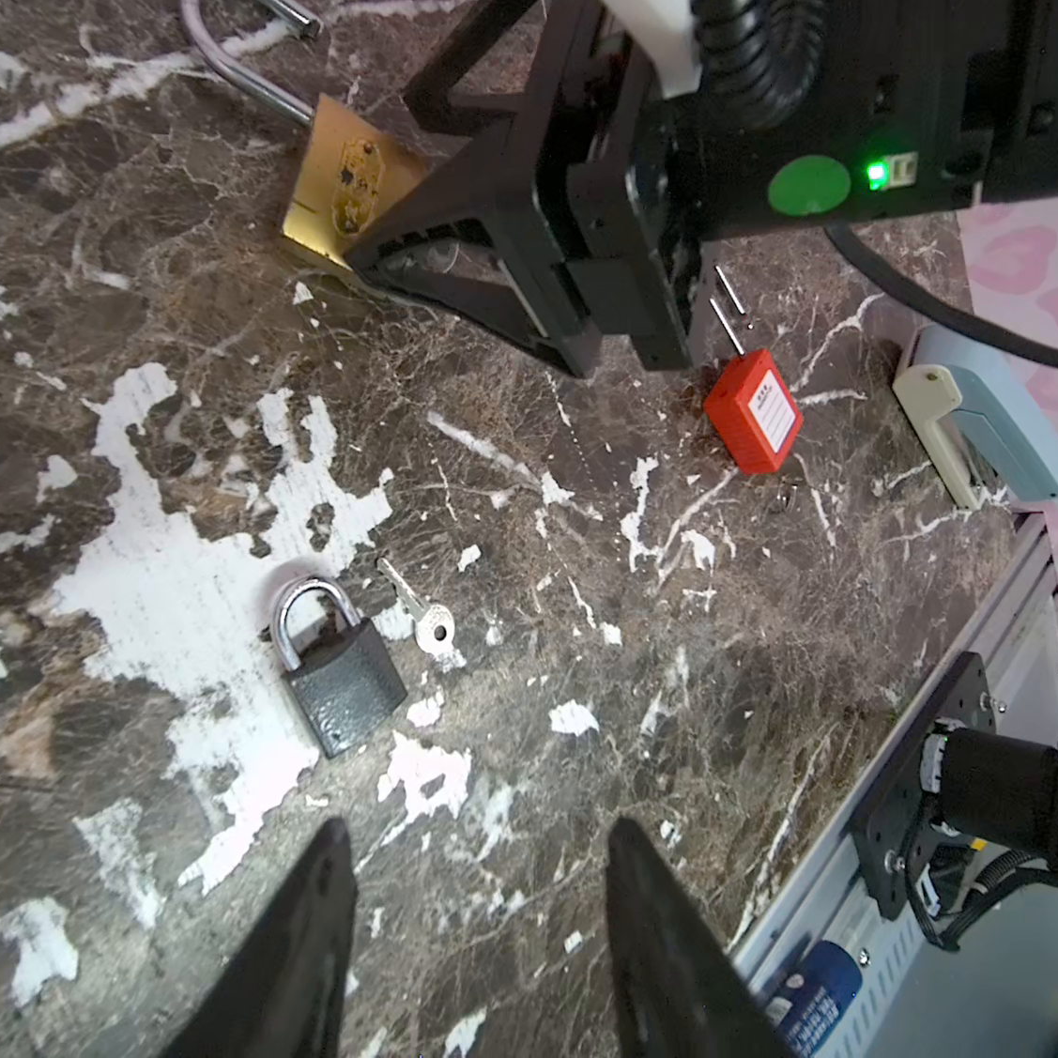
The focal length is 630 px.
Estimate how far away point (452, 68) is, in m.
0.194
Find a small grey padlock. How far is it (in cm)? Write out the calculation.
Location: (345, 684)
Opposite edges: (288, 682), (380, 635)
Size in the image = √((380 − 288)² + (682 − 635)²) = 103 px
True size ≈ 3.0 cm
Distance from the camera = focal length × true size ÷ size in the image = 630 × 3.0 ÷ 103 = 18.3 cm
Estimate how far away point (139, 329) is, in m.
0.179
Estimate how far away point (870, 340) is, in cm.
41.9
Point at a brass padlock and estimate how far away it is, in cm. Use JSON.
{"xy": [359, 172], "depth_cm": 20.0}
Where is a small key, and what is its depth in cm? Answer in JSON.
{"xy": [434, 621], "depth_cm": 22.7}
